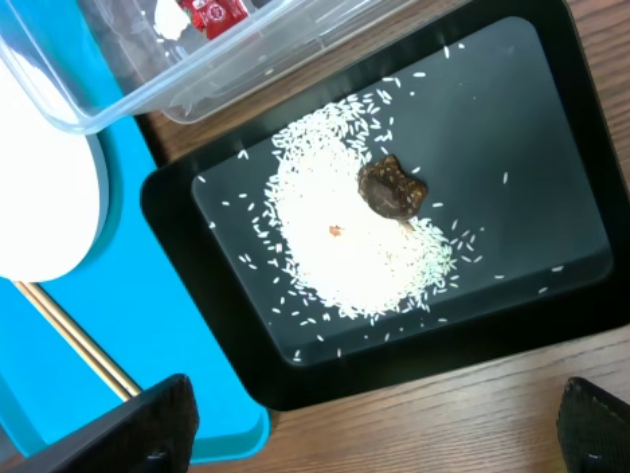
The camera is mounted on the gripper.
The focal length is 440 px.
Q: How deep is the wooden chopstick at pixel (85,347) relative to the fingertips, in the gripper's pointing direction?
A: 23.5 cm
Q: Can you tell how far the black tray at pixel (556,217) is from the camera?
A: 26.4 cm
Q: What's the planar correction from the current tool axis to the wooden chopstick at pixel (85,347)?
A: 25.8 cm to the left, 17.4 cm down
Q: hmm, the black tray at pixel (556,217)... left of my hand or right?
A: Right
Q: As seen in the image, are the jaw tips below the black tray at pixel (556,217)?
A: Yes
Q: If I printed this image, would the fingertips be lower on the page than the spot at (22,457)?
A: No
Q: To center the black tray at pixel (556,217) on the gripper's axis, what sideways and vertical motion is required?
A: 10.9 cm to the right, 2.6 cm down
